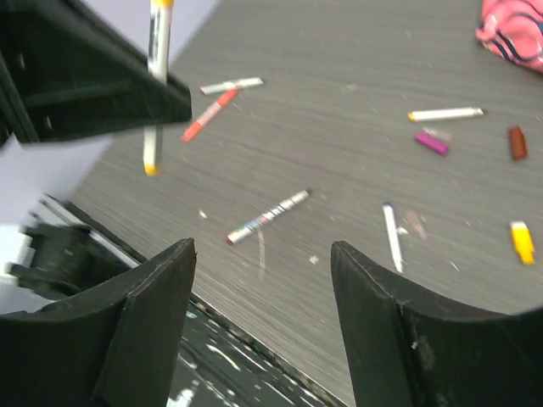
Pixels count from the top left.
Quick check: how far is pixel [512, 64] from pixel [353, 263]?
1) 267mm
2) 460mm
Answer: 2
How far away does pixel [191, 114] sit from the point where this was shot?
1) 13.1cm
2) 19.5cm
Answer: 2
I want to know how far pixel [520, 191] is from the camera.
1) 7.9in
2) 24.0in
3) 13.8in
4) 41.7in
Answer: 3
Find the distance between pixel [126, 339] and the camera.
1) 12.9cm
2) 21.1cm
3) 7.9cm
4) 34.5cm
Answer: 3
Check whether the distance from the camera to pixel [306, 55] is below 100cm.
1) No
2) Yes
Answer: 2
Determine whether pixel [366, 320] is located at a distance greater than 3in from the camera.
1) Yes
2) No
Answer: 1
